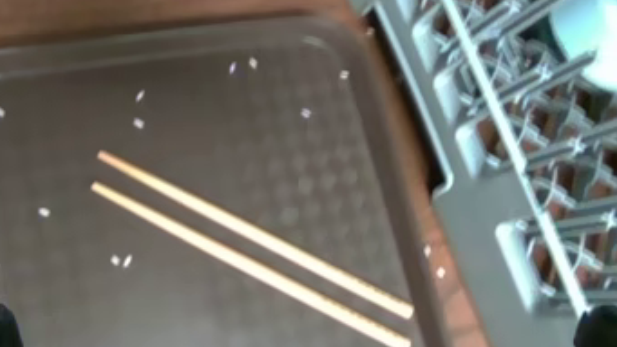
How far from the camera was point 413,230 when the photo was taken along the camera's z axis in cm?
43.4

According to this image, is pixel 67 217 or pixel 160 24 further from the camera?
pixel 160 24

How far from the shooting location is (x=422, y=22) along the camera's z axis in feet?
1.33

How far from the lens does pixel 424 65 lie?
0.41 meters

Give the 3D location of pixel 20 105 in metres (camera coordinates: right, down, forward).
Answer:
(-0.185, -0.044, 0.372)

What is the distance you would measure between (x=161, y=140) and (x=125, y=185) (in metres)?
0.04

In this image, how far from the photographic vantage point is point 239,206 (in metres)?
0.40

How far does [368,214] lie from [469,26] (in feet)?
0.53

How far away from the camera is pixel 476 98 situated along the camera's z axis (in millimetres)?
394

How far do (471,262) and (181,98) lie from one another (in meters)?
0.24

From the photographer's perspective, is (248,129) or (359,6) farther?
(359,6)

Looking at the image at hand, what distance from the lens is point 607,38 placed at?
438 mm

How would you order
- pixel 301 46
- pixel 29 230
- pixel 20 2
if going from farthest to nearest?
pixel 301 46 → pixel 20 2 → pixel 29 230

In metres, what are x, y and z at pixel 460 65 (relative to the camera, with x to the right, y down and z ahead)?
(0.102, -0.072, 0.391)

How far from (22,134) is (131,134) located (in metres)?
0.07

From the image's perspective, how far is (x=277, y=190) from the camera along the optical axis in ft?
1.36

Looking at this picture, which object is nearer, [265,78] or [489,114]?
[489,114]

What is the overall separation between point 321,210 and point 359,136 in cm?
6.5

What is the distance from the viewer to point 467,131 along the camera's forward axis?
40.1 cm

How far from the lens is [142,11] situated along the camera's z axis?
0.41 metres

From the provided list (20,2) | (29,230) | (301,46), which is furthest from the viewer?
(301,46)

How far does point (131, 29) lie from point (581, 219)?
0.34 m

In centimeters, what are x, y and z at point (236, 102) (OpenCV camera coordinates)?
(-5.2, -5.1, 41.8)
